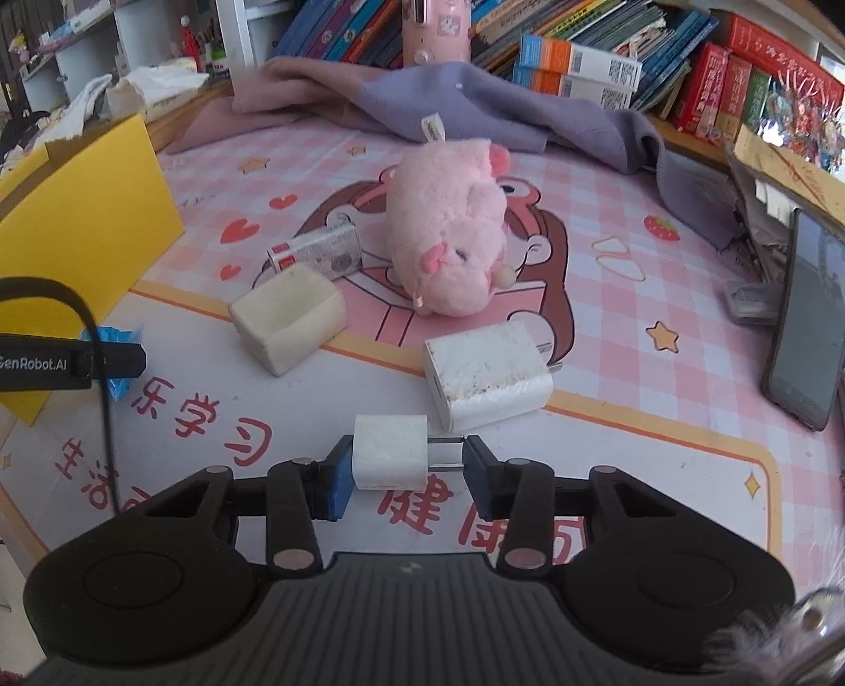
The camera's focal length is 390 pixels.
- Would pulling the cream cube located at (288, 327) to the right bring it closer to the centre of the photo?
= yes
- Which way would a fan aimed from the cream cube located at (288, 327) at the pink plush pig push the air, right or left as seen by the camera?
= right
